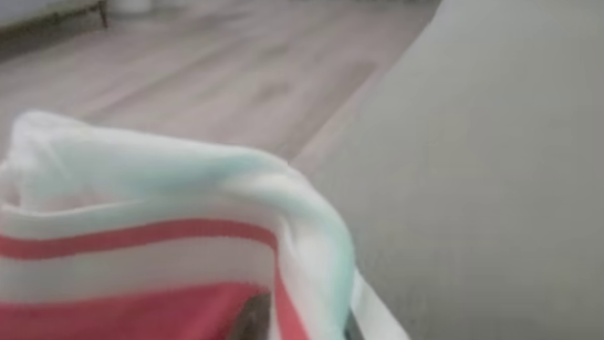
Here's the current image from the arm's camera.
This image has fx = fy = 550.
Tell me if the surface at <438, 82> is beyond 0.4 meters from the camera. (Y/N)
Y
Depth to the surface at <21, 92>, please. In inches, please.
76.7
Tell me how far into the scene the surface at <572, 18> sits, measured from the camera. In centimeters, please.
102.4
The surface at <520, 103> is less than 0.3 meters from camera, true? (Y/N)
N
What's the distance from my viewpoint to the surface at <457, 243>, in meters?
0.397
